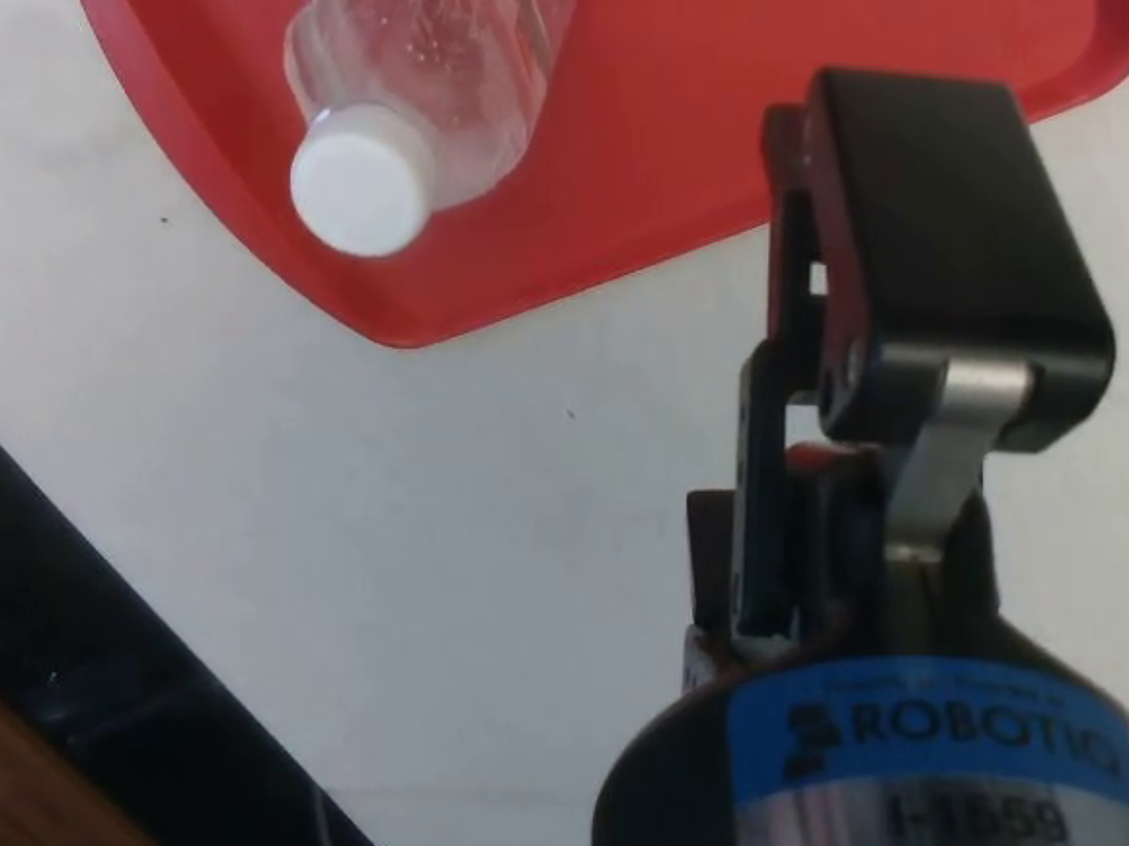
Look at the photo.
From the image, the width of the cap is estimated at 32 mm.
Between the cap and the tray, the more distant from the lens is the tray.
